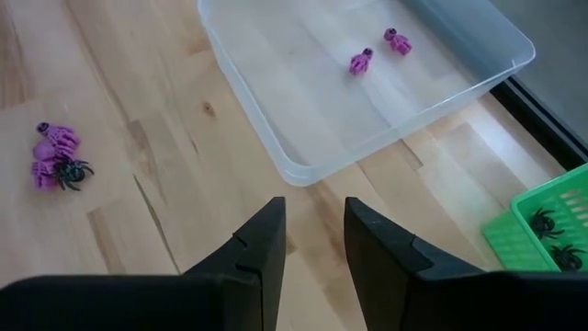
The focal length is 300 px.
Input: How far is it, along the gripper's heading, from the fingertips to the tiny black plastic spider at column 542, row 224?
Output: 13.2 centimetres in the pointing direction.
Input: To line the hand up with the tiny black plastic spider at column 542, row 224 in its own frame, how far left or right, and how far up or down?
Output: Move the gripper 21.2 centimetres to the right and 8.5 centimetres down.
